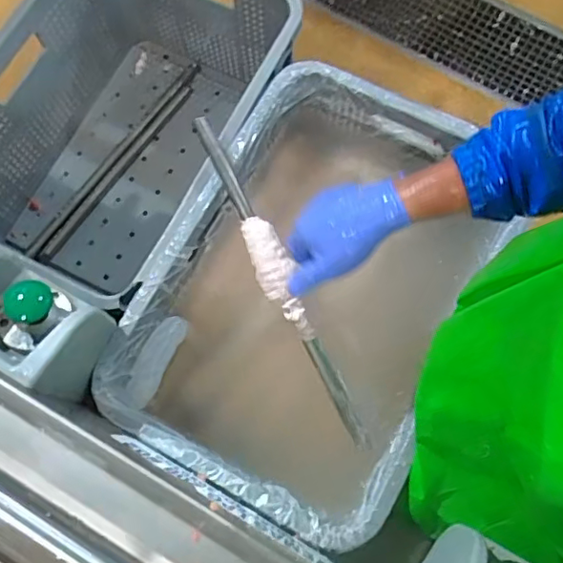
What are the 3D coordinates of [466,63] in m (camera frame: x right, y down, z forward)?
(0.560, -0.662, 1.738)

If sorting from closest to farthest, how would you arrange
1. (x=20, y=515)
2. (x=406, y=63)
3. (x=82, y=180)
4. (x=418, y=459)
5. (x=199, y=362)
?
(x=20, y=515), (x=418, y=459), (x=199, y=362), (x=82, y=180), (x=406, y=63)

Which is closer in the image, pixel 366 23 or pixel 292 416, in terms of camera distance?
pixel 292 416

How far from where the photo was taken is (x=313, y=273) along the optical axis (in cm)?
56.6

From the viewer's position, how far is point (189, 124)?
3.401 feet

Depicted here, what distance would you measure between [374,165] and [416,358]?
11.33 inches

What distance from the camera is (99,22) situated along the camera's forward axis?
37.39 inches

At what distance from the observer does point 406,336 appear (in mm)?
784

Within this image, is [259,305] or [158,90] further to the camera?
[158,90]

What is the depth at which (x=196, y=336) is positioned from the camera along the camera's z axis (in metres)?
0.776

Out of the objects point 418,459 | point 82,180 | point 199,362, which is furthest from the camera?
point 82,180

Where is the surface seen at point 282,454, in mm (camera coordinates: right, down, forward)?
(2, 239, 792)

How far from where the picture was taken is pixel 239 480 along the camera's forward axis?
0.627m

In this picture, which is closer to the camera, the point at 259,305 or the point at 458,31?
the point at 259,305

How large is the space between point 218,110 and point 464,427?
741 mm

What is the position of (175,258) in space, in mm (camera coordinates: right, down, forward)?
(-129, -28, 694)

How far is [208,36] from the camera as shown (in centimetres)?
104.8

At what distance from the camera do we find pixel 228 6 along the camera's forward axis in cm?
90.4

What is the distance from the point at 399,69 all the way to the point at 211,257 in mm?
1192

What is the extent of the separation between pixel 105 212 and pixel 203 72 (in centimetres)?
32.0

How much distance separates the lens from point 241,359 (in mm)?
797

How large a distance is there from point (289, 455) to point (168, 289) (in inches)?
11.38

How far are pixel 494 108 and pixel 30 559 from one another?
5.523 feet
